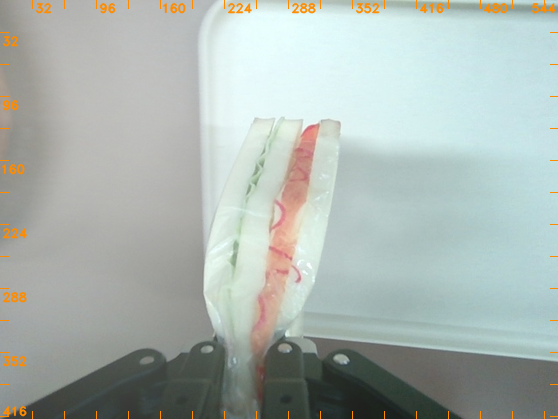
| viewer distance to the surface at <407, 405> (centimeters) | 8.9 |
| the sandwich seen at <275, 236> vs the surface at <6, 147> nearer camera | sandwich seen at <275, 236> |
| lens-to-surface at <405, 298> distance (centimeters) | 29.2 |
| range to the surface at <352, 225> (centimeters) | 27.3 |
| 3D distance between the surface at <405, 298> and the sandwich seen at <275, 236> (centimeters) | 20.2 |
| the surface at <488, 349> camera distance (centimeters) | 29.7 |
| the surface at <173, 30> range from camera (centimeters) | 23.7 |
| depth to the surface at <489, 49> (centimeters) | 22.0 |
